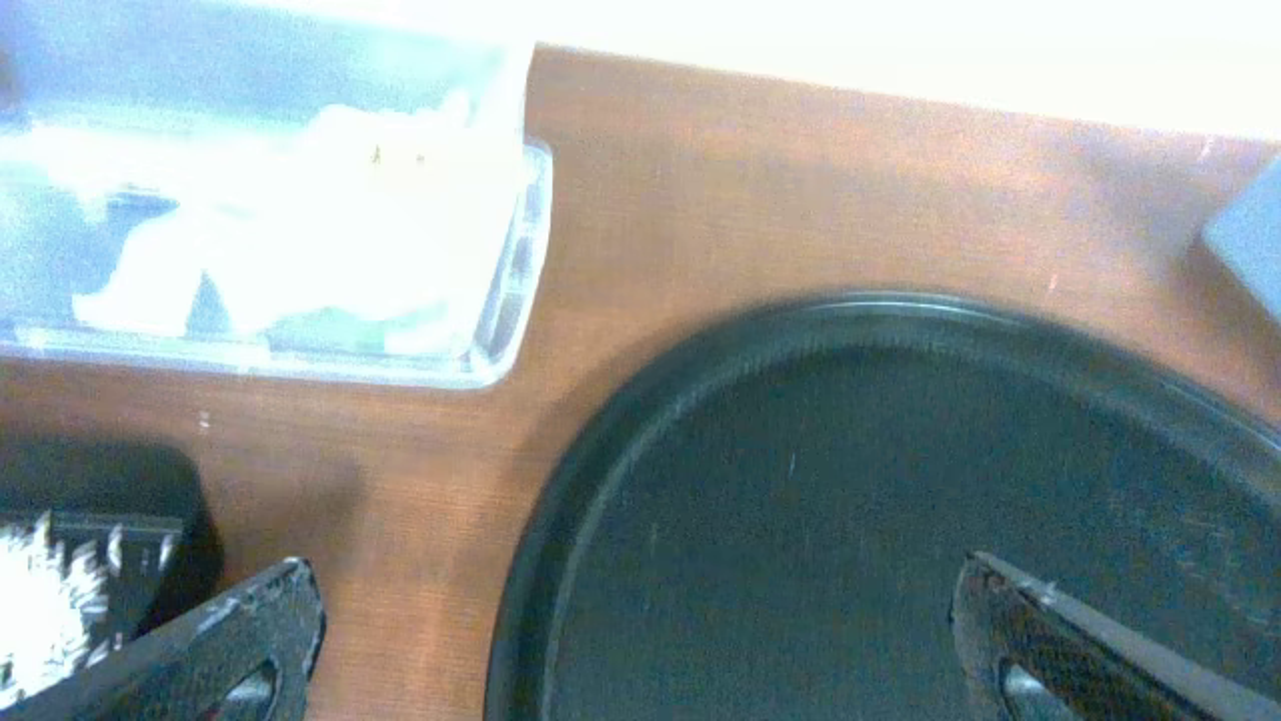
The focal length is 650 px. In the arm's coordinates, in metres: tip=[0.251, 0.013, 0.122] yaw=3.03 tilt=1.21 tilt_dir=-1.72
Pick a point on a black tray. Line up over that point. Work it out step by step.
Black tray: pixel (873, 433)
Where the gripper would land: below the image
Gap right in the image: about 0.116 m
Gap up in the image: about 0.134 m
Image right, in the arm's axes = (cos(yaw), sin(yaw)) = (cos(3.03), sin(3.03)) = (-0.994, 0.111)
Image up, in the arm's axes = (-sin(yaw), cos(yaw)) = (-0.111, -0.994)
Move = gap right * image right + gap up * image up = 0.116 * (-0.994, 0.111) + 0.134 * (-0.111, -0.994) = (-0.130, -0.120) m
Goal = tip + move = (0.251, 0.013) + (-0.130, -0.120) = (0.121, -0.107) m
Length of the move = sqrt((-0.130)^2 + (-0.120)^2) = 0.177 m
Already lined up (within 0.02 m)? 0.177 >= 0.02, so no
